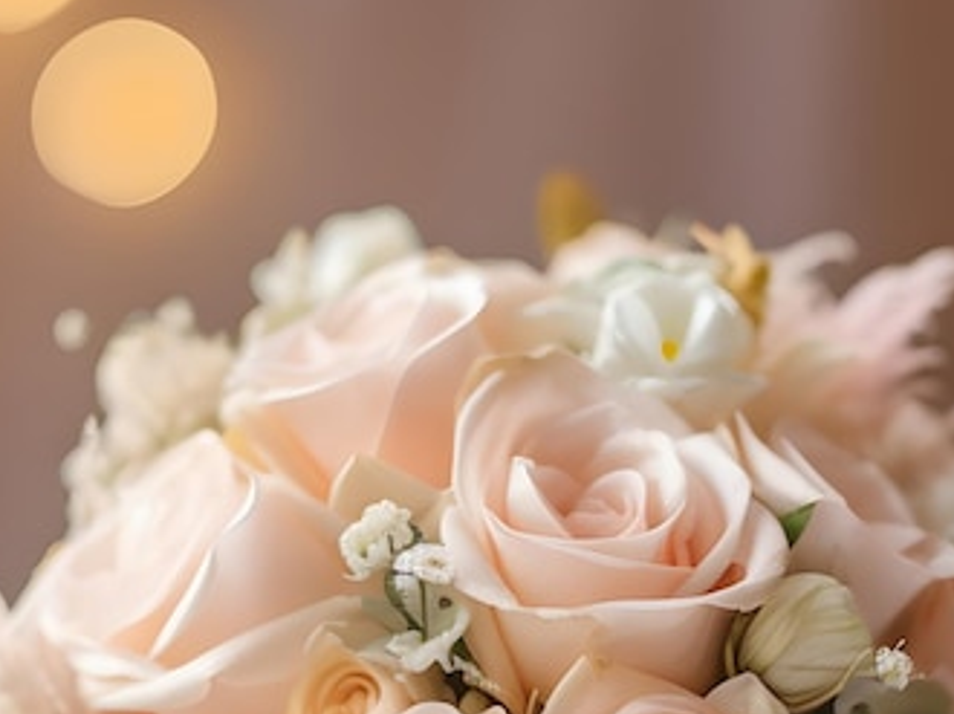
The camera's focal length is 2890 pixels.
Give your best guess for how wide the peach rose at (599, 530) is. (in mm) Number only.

67

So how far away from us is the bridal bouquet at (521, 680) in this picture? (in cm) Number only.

57.3

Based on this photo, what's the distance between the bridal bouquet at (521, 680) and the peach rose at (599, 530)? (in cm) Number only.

3.5

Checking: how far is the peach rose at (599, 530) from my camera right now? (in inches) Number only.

22.3

